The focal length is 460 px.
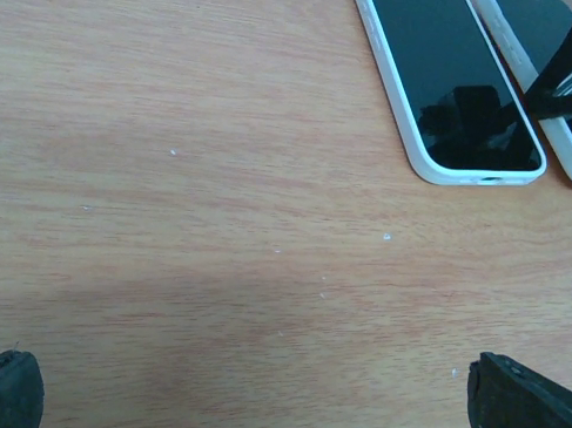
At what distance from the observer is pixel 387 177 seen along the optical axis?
22.2 cm

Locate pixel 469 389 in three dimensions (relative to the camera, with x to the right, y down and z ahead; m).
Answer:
(0.038, 0.037, 0.098)

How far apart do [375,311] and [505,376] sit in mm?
103

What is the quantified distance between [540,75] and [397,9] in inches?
3.39

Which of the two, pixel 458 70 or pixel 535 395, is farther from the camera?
pixel 458 70

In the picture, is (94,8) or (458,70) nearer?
(94,8)

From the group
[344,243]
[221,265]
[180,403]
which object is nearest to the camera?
[180,403]

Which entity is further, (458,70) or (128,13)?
(458,70)

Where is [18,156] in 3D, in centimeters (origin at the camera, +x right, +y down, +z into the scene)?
(-10.3, -2.2, 16.9)

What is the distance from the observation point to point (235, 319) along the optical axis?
168mm

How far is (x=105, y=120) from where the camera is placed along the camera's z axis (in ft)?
0.618

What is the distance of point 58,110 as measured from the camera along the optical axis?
183 millimetres

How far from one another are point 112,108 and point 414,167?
14.2 centimetres

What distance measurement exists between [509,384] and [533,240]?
0.564 ft

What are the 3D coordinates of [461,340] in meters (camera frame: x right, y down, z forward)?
(0.072, 0.052, 0.194)

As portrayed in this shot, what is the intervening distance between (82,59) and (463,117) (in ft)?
0.614

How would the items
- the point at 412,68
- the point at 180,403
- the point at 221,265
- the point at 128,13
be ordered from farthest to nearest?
the point at 412,68
the point at 128,13
the point at 221,265
the point at 180,403

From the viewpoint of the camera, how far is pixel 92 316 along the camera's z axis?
152mm

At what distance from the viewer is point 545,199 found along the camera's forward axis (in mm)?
250

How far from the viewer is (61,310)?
150 mm

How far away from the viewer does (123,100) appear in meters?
0.196

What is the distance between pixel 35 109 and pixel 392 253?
0.530 feet

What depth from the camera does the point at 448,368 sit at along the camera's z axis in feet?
0.610
